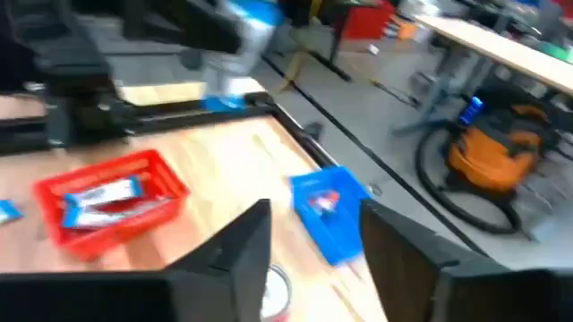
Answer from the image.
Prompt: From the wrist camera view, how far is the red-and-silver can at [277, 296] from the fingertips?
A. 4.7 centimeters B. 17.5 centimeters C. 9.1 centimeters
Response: B

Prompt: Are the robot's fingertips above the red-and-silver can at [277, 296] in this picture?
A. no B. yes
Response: B

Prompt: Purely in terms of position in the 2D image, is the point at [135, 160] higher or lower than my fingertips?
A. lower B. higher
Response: B

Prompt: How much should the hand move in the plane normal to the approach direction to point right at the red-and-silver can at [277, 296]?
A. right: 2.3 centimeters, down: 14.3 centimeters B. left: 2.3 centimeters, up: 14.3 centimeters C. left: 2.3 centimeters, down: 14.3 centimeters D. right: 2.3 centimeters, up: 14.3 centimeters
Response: C

